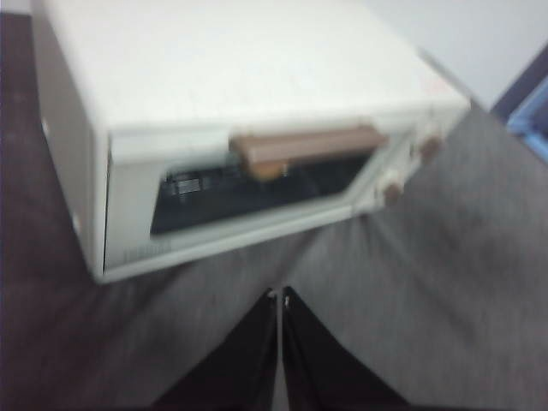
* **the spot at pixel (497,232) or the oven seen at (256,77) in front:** The oven seen at (256,77).
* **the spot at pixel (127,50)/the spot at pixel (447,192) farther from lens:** The spot at pixel (447,192).
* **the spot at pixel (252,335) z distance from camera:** 8.8 cm.
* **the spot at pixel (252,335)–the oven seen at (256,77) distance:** 22.8 cm.
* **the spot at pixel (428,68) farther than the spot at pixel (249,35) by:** 9.3 cm.
